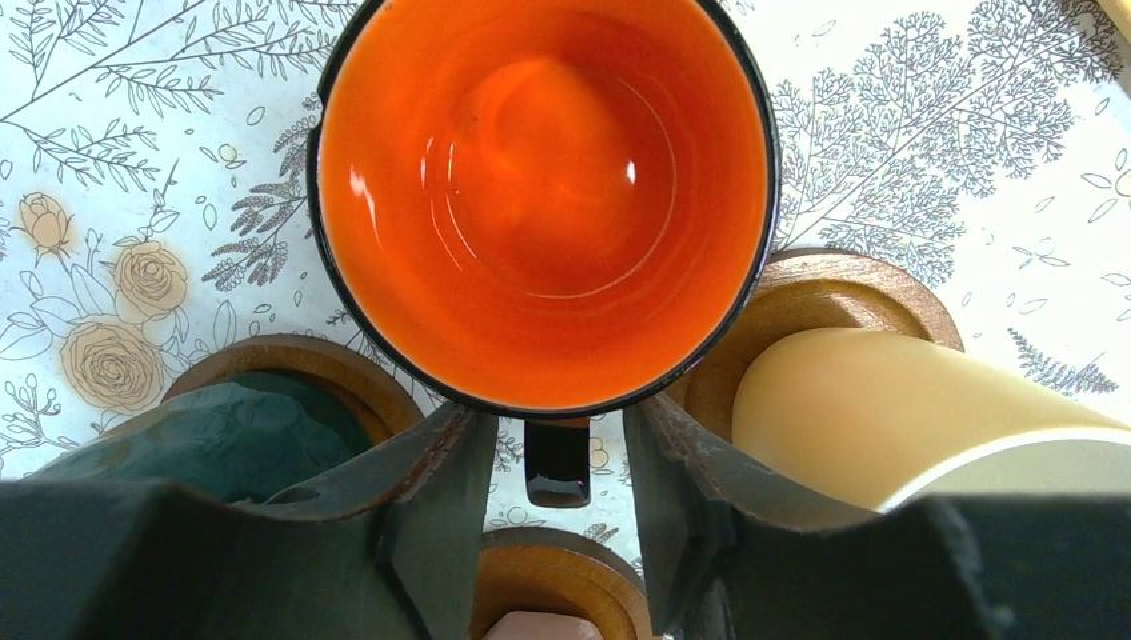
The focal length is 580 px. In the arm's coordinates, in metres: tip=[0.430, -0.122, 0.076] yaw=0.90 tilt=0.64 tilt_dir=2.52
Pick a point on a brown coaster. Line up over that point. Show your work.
Brown coaster: at (304, 356)
Spot straight below the gripper: (559, 398)
Error right in the image ≈ -0.094 m
Error up in the image ≈ -0.006 m, ignoring height (the point only appears above the landing spot because of the viewpoint)
Image right, in the arm's axes = (cos(yaw), sin(yaw)) = (cos(0.90), sin(0.90)) = (0.622, 0.783)
Image up, in the arm's axes = (-sin(yaw), cos(yaw)) = (-0.783, 0.622)
Move = error right × image right + error up × image up = -0.094 × (0.622, 0.783) + (-0.006) × (-0.783, 0.622) = (-0.054, -0.077) m
Goal = tip + move = (0.430, -0.122) + (-0.054, -0.077) = (0.376, -0.199) m
Distance to move = √((-0.054)² + (-0.077)²) = 0.094 m
Already lined up (within 0.02 m)? 0.094 ≥ 0.02, so no
